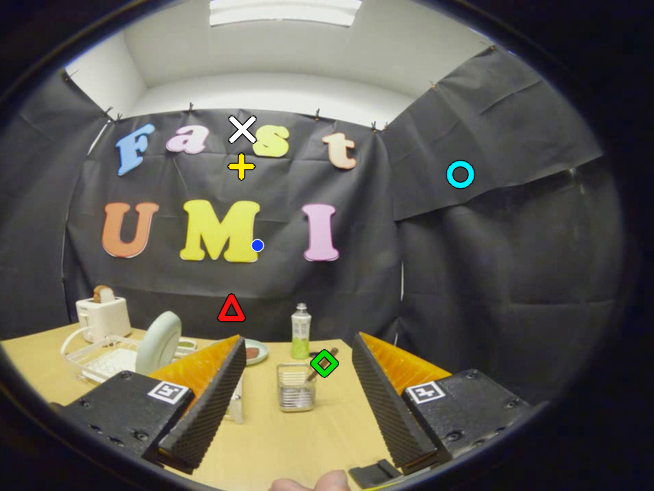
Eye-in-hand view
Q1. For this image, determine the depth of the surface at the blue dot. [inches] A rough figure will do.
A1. 36

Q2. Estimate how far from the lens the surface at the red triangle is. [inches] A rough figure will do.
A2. 32

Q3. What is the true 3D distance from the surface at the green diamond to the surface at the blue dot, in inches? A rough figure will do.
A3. 27

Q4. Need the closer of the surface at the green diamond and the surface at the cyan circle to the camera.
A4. surface at the green diamond

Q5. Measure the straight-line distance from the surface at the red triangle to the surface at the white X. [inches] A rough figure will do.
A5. 42

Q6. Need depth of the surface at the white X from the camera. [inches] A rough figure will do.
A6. 39

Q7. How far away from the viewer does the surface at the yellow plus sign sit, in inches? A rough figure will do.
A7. 38

